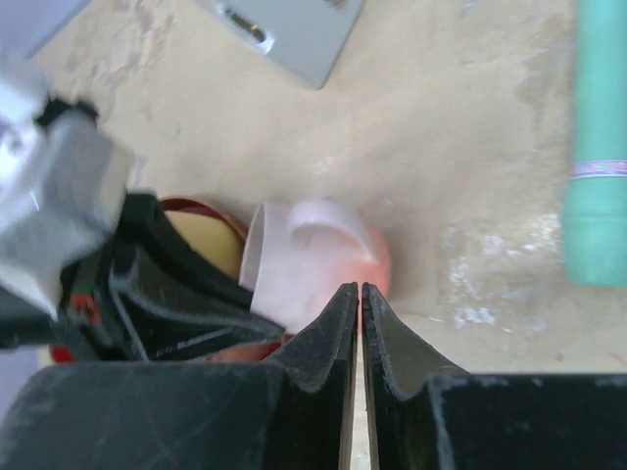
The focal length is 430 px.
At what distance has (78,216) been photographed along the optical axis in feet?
0.454

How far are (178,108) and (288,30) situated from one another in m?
0.219

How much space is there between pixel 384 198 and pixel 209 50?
10.61 inches

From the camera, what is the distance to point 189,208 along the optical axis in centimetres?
47.1

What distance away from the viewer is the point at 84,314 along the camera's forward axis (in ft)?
0.597

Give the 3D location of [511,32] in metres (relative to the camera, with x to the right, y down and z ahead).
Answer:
(0.136, -0.139, 0.279)

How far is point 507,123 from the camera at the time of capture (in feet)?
0.923

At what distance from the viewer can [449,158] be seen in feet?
1.010

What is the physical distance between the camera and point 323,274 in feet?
0.861

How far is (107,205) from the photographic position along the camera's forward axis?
5.72 inches

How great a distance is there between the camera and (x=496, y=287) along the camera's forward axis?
287 millimetres

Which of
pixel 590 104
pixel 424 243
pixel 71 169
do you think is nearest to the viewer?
pixel 71 169

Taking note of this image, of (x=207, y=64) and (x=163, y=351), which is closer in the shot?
(x=163, y=351)

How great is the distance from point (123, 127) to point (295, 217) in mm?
422

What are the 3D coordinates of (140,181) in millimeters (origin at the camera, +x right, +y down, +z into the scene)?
(-211, -66, 549)

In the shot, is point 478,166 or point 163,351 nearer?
point 163,351

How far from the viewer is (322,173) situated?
1.243 ft

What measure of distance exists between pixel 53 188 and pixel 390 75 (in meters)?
0.271

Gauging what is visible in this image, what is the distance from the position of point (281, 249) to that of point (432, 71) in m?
0.181

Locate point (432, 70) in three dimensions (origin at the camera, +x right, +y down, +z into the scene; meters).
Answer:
(0.090, -0.124, 0.315)

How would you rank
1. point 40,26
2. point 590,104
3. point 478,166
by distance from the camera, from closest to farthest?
point 590,104 → point 478,166 → point 40,26

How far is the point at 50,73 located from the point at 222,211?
470 millimetres
